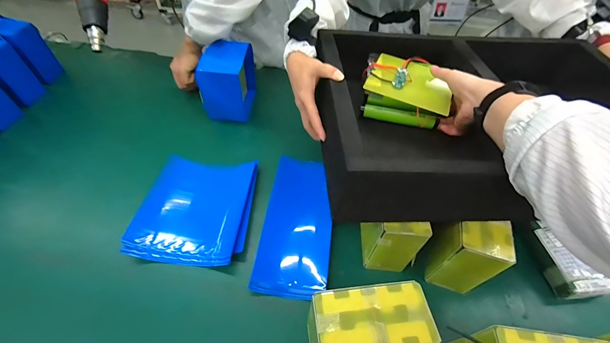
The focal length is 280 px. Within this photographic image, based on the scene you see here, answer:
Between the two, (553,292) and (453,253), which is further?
(553,292)

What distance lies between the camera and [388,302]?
35.0 centimetres

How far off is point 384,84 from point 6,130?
3.010 feet

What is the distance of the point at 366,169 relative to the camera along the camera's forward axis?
325mm

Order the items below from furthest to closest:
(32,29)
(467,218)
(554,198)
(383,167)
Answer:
(32,29), (467,218), (383,167), (554,198)

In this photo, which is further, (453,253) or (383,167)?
(453,253)

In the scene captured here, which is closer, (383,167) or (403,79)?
(383,167)

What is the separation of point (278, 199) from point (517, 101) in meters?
0.419

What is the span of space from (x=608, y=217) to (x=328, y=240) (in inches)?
15.08

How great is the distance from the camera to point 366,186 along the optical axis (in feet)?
1.117

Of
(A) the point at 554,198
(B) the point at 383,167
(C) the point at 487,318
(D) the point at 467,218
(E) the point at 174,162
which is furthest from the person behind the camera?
(E) the point at 174,162

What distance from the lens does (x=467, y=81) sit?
0.410m

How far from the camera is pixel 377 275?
1.727ft

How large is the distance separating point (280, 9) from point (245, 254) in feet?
2.231

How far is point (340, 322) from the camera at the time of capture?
33.4 centimetres

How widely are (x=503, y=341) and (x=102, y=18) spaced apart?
1046 millimetres

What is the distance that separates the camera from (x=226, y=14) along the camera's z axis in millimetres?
656

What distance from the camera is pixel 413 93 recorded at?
1.561 ft

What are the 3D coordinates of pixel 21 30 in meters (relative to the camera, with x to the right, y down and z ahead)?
(-0.744, -0.371, 0.742)

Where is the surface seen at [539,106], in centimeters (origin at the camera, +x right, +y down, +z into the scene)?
(24.5, -6.8, 29.6)

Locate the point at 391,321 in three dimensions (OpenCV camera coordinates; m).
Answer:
(0.103, 0.179, 0.337)

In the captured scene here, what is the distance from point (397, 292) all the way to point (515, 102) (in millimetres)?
272

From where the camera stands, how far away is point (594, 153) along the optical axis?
0.227 m
